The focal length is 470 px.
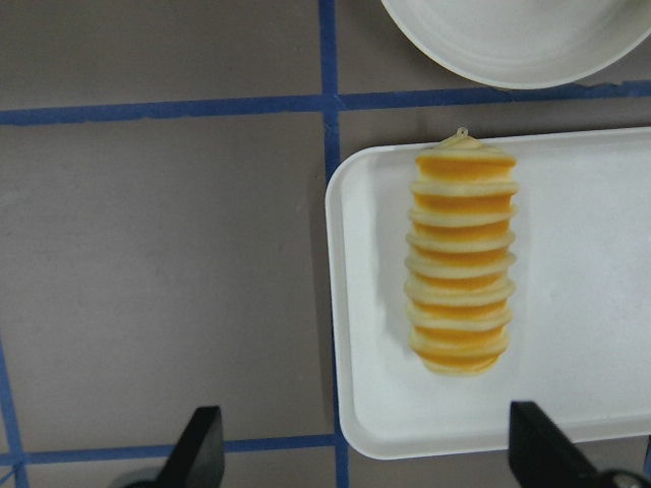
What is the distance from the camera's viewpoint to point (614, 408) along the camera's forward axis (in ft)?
1.153

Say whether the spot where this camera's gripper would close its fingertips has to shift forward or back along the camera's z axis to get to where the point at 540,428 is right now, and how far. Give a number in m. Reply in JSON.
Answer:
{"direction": "back", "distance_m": 0.033}

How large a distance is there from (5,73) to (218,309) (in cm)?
19.7

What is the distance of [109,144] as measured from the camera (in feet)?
0.976

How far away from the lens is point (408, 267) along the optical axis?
0.298 m

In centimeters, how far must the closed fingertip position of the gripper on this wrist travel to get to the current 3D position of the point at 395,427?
20.9

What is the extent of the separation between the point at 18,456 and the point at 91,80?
278 mm

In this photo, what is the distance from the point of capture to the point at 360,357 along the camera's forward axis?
334 millimetres

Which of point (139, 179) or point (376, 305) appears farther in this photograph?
point (376, 305)

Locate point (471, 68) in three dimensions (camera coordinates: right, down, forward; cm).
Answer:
(8.2, -10.1, 27.6)

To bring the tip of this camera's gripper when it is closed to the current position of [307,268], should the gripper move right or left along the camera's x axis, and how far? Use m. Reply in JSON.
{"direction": "left", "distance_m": 0.027}

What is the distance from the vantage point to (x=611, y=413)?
35.2cm

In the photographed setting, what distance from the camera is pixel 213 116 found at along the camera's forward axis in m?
0.296

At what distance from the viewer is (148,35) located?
28.4 cm

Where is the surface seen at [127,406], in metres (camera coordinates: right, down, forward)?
(-0.148, 0.120, 0.340)

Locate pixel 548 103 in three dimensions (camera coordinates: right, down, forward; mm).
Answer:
(139, -88, 300)

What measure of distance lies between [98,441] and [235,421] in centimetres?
10.3

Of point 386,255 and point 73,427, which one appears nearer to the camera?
point 386,255

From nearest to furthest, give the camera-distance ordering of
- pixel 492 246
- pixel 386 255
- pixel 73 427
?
1. pixel 492 246
2. pixel 386 255
3. pixel 73 427

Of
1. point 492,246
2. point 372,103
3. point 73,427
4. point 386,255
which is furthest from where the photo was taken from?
point 73,427

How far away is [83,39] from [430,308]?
267 mm

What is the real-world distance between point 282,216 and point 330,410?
0.488 feet

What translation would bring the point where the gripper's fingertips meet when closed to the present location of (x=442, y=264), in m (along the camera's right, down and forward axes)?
(0.055, -0.046, 0.120)

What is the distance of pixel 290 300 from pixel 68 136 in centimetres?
17.6

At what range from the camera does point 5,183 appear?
0.300 meters

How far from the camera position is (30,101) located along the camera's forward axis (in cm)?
29.0
